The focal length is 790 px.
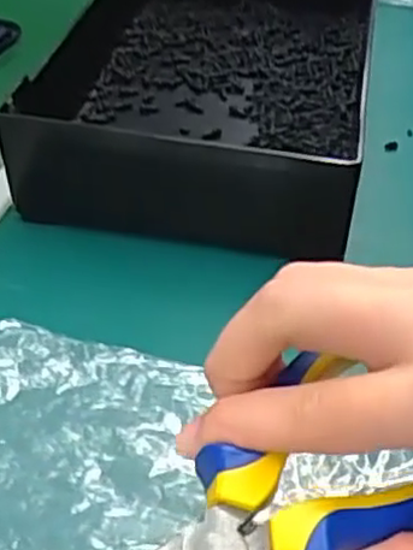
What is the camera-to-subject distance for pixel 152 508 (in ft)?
0.877

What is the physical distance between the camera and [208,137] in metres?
0.436

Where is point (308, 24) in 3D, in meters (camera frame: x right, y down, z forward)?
(0.069, -0.166, 0.532)

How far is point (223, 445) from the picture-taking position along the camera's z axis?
0.202 m

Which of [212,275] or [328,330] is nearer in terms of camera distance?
[328,330]

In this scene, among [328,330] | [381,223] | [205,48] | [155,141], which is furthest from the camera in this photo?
[205,48]

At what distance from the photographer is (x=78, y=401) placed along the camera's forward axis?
30.4 cm

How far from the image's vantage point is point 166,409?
0.992 feet

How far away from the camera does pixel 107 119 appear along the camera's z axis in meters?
0.450

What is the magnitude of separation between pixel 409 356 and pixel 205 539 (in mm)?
67

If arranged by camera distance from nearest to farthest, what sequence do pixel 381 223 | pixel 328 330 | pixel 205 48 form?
pixel 328 330
pixel 381 223
pixel 205 48

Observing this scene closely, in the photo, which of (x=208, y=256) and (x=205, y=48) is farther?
(x=205, y=48)

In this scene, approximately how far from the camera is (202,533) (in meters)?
0.190

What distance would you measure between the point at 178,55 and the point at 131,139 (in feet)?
0.590

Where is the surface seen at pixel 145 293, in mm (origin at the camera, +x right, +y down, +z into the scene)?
(-27, 8, 361)

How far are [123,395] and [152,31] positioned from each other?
11.73 inches

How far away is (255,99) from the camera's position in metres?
0.465

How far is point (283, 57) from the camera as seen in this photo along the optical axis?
1.664ft

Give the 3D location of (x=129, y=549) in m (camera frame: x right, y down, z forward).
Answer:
(-0.025, 0.089, 0.255)

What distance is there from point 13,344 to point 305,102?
22.2 centimetres

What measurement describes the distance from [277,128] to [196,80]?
78 millimetres

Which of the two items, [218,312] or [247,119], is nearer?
[218,312]

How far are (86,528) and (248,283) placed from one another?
0.474 feet
